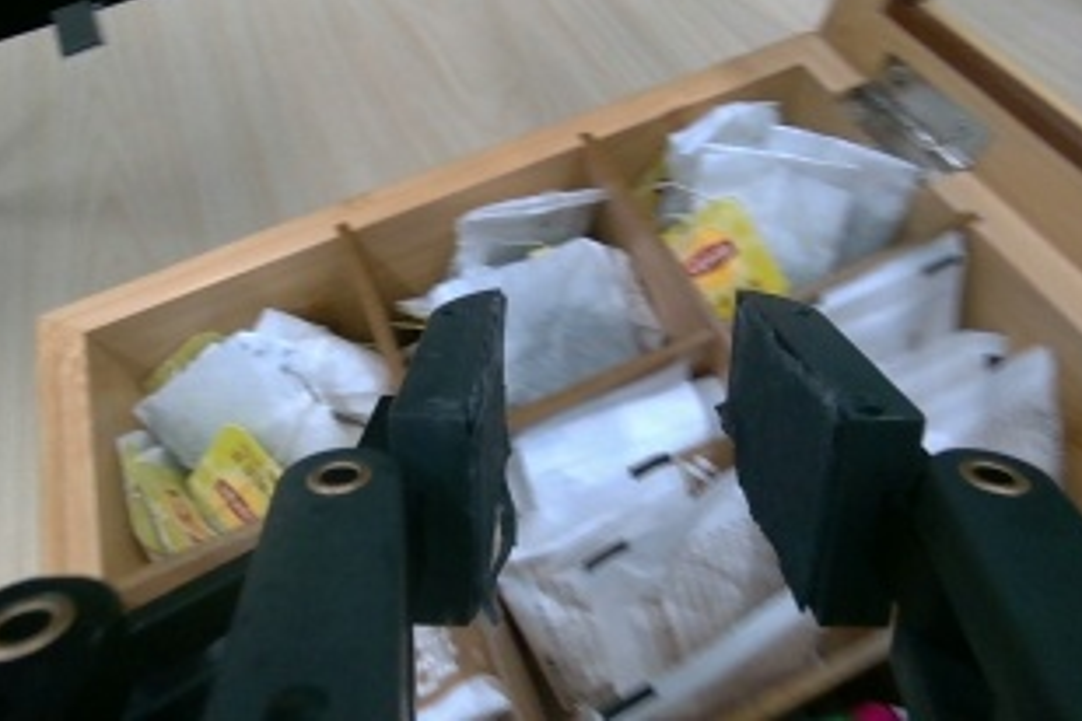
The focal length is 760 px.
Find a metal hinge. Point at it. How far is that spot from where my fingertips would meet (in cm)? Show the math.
Where the fingertips would meet: pixel (611, 344), depth ~ 11.2 cm
Metal hinge: pixel (912, 117), depth ~ 20.2 cm
Ahead = object depth - fingertip depth = 20.2 - 11.2 = 9.0 cm
Right of the fingertips ~ 8.7 cm
Down from the fingertips ~ -5.5 cm
Straight-line distance = sqrt(ahead**2 + right**2 + down**2) = sqrt(9.0**2 + 8.7**2 + (-5.5)**2) = 13.7 cm
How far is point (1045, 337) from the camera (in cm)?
17.0
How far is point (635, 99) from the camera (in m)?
0.216
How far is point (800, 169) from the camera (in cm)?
19.7
